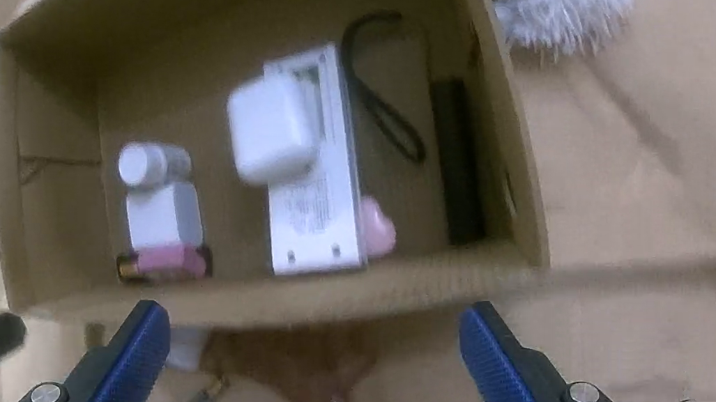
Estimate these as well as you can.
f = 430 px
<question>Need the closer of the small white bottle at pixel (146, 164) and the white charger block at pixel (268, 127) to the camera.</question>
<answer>That's the white charger block.</answer>
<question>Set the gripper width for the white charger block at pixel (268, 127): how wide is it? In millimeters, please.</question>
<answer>Somewhere near 42 millimeters.</answer>
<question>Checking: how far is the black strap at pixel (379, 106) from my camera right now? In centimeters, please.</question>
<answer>23 centimeters, roughly.</answer>
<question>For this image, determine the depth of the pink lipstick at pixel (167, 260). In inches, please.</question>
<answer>About 9 inches.</answer>
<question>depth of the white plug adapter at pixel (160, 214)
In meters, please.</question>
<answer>That's 0.25 meters.</answer>
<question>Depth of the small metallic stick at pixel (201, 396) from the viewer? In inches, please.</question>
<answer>Around 9 inches.</answer>
